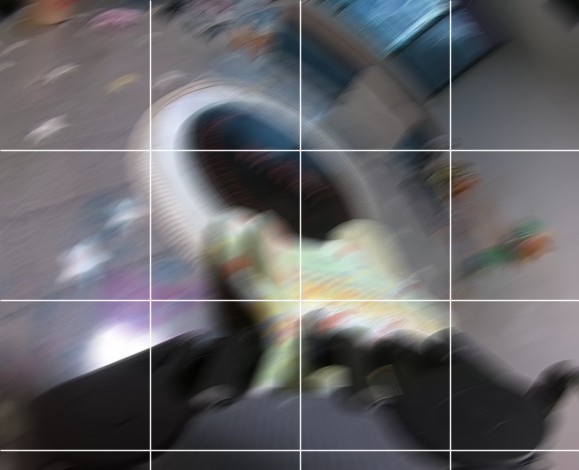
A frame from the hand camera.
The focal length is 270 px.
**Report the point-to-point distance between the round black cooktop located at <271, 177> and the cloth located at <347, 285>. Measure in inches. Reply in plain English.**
The real-world distance between the round black cooktop located at <271, 177> and the cloth located at <347, 285> is approximately 5.3 inches.

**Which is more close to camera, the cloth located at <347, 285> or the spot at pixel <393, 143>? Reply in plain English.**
Of the two, the cloth located at <347, 285> and the spot at pixel <393, 143>, the one nearest the camera is the cloth located at <347, 285>.

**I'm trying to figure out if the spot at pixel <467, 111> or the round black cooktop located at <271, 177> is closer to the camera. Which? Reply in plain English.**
In the depth comparison of the spot at pixel <467, 111> and the round black cooktop located at <271, 177>, the closer one is the round black cooktop located at <271, 177>.

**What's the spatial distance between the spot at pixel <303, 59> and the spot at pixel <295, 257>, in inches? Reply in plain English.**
The real-world distance between the spot at pixel <303, 59> and the spot at pixel <295, 257> is approximately 70.0 inches.

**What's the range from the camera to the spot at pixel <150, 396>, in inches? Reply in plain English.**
The spot at pixel <150, 396> sits 2.2 inches from the camera.

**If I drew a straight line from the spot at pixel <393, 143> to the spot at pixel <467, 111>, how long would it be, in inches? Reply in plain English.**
The real-world distance between the spot at pixel <393, 143> and the spot at pixel <467, 111> is approximately 42.3 inches.

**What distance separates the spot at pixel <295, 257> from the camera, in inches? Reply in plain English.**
From where the picture was taken, the spot at pixel <295, 257> is about 7.3 inches away.

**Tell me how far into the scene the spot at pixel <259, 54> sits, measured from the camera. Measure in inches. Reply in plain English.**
In camera coordinates, the spot at pixel <259, 54> has a depth of 47.2 inches.

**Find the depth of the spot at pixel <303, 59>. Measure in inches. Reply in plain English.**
In camera coordinates, the spot at pixel <303, 59> has a depth of 55.8 inches.

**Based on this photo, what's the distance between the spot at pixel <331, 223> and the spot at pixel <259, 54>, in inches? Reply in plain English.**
The distance of the spot at pixel <331, 223> from the spot at pixel <259, 54> is about 56.7 inches.

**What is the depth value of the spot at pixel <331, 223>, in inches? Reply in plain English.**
The z-distance from the camera to the spot at pixel <331, 223> is 11.4 inches.

